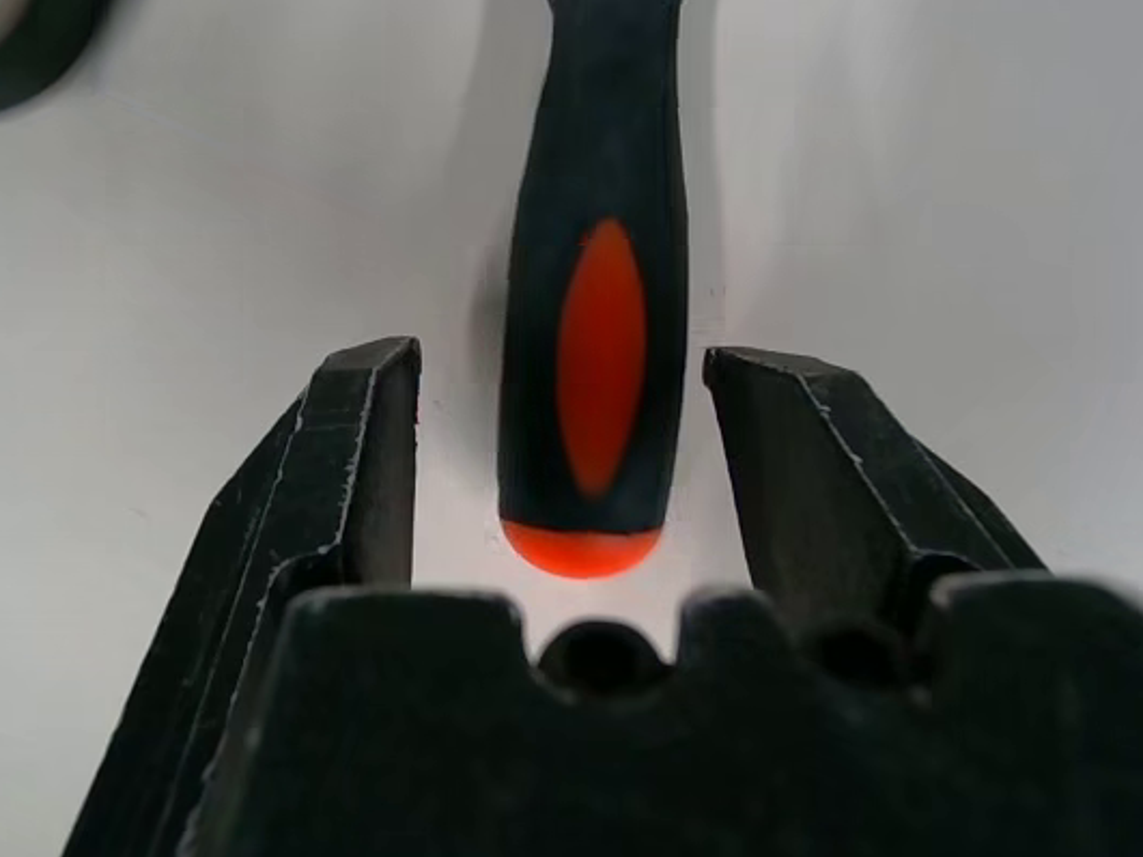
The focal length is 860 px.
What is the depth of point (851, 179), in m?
0.120
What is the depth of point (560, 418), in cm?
10.9
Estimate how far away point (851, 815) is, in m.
0.048
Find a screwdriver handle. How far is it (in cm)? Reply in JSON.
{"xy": [586, 339], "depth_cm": 10.9}
